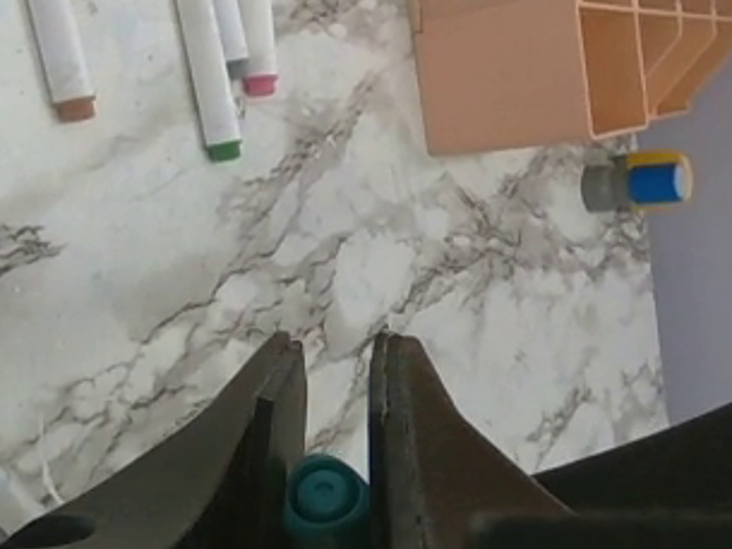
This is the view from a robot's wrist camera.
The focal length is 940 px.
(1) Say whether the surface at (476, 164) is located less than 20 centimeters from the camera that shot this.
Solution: No
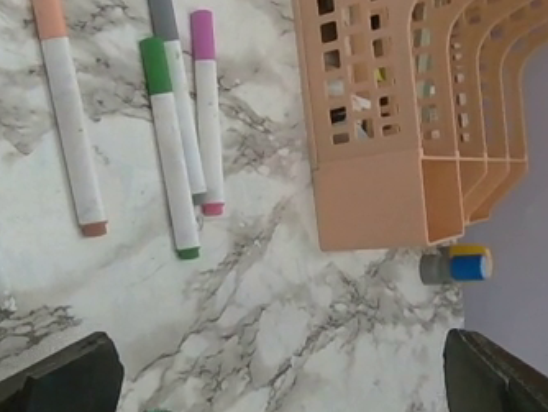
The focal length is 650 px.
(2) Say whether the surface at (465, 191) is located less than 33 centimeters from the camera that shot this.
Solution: No
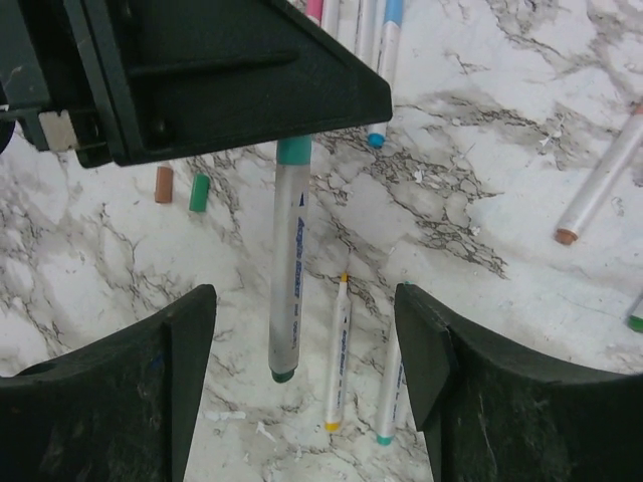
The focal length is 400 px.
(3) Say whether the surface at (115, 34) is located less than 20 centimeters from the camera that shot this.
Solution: Yes
